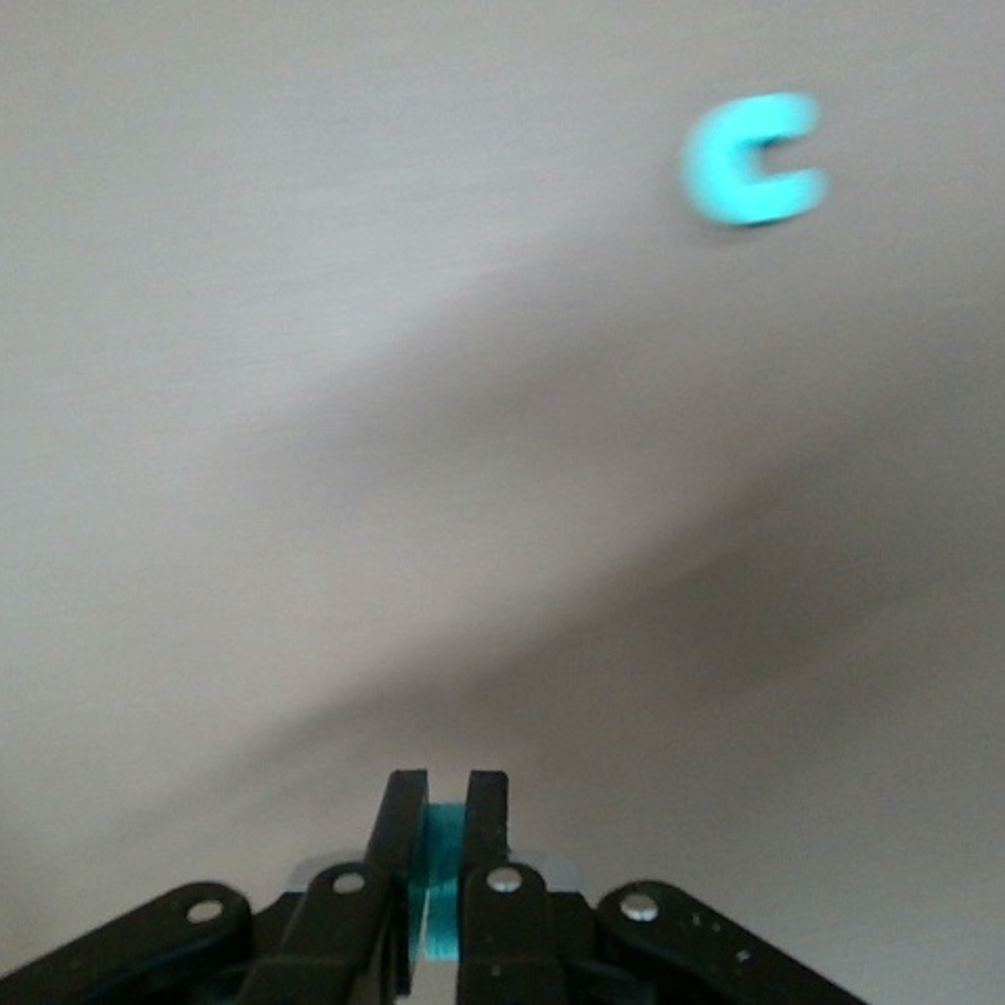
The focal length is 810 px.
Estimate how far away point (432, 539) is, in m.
0.192
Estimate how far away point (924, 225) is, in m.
0.172
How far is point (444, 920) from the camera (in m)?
0.131
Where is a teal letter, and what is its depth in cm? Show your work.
Location: (729, 189)
Opposite edges: (745, 98), (759, 223)
Size in pixels = √((759 − 745)² + (223 − 98)²) = 126 px
True size ≈ 2.4 cm
Distance = focal length × true size / size in pixels = 810 × 2.4 / 126 = 15.4 cm
